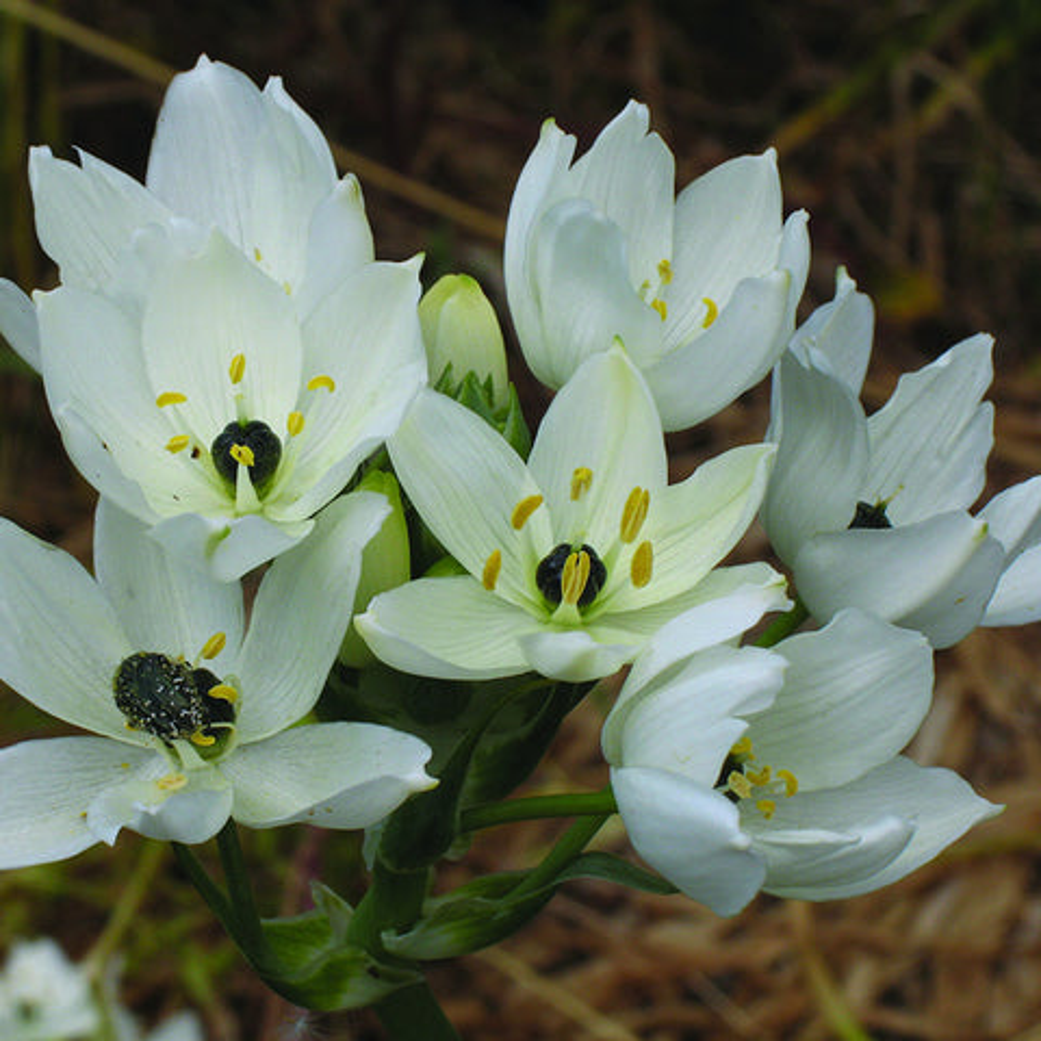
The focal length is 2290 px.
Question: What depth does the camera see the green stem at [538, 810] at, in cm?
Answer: Approx. 22.3 cm.

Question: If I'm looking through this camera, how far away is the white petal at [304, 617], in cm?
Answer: Approx. 21.5 cm.

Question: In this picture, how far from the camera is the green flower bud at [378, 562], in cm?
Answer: Approx. 21.5 cm.

